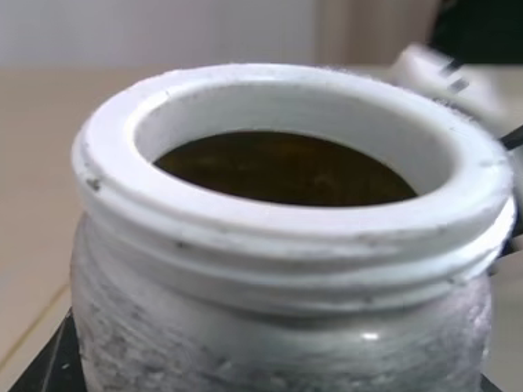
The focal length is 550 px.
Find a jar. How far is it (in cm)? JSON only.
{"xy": [284, 355], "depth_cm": 5.2}
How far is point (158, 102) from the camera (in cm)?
6.1
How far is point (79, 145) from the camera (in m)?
0.057
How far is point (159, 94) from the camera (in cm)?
6.2
